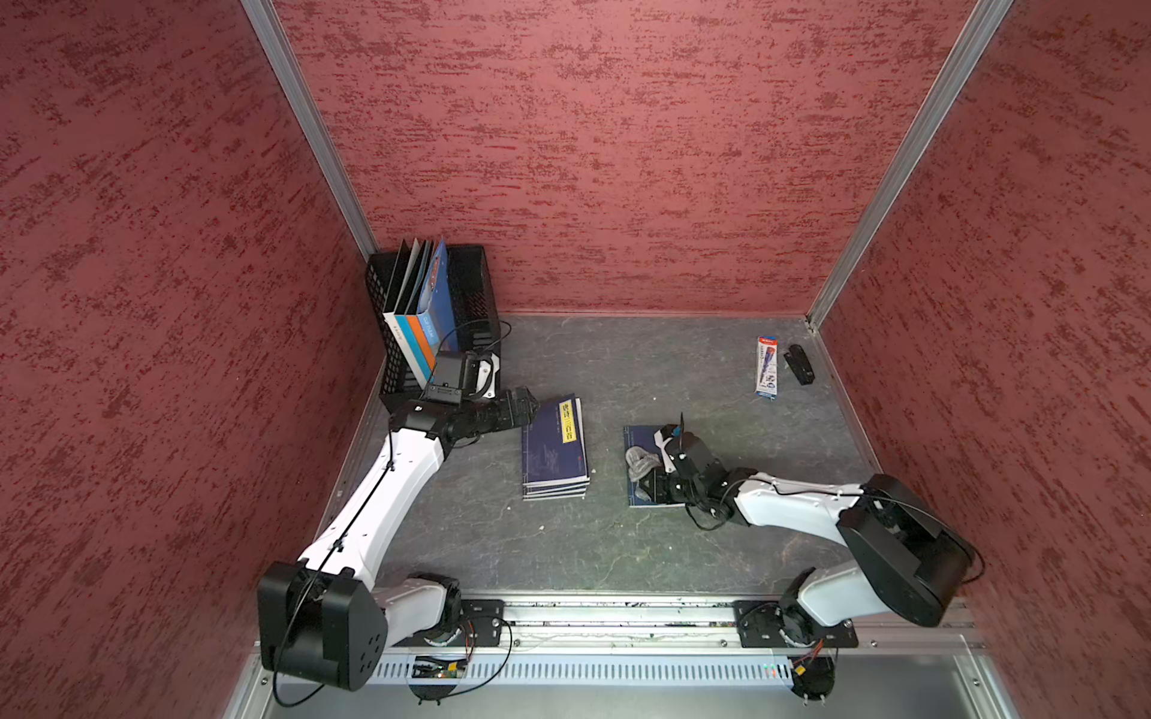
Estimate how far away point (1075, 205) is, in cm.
60.3
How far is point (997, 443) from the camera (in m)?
0.719
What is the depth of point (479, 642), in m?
0.733
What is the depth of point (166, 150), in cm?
57.5
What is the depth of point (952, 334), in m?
0.808
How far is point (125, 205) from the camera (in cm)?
52.5
